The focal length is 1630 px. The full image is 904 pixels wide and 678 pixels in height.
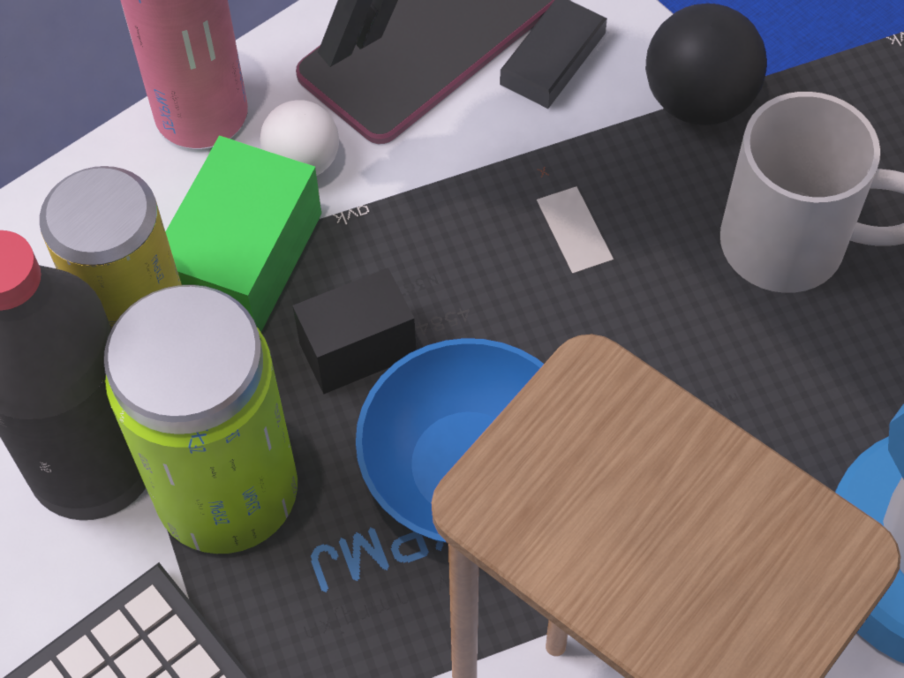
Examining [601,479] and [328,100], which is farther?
[328,100]

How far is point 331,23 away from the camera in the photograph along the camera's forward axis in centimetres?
76.5

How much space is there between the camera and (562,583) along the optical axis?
483 millimetres

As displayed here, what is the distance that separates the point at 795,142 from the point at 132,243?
0.351 meters

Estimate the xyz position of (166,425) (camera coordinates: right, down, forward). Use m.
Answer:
(-0.117, 0.035, 0.672)

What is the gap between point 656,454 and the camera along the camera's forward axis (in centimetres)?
50.3

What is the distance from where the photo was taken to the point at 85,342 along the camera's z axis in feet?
2.273

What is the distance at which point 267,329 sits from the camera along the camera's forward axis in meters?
0.856

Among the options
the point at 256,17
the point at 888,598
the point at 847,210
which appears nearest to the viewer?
the point at 888,598

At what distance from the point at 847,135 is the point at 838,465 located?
167 mm

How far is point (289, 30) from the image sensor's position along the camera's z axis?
3.127 feet

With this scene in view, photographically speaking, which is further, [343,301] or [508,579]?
[343,301]

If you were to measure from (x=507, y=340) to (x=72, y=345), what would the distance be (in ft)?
0.820

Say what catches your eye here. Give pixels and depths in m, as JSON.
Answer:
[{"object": "ball", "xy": [706, 64], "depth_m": 0.864}]

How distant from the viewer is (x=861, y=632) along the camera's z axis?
2.514 feet

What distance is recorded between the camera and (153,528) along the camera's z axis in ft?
2.635

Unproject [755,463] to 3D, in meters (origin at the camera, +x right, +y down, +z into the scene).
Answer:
(0.093, 0.038, 0.502)

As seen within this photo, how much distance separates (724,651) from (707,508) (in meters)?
0.044
